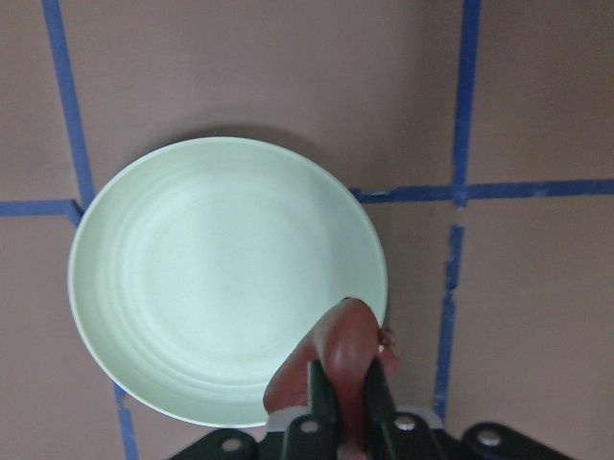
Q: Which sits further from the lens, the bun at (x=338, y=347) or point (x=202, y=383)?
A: Point (x=202, y=383).
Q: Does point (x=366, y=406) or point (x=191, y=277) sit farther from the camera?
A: Point (x=191, y=277).
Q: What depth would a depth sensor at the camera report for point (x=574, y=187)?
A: 0.283 m.
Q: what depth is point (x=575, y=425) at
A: 0.339 m.
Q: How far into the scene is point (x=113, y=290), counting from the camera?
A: 0.294 m.
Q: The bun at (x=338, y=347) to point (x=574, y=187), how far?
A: 0.228 m.
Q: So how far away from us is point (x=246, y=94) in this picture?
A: 0.268 m.
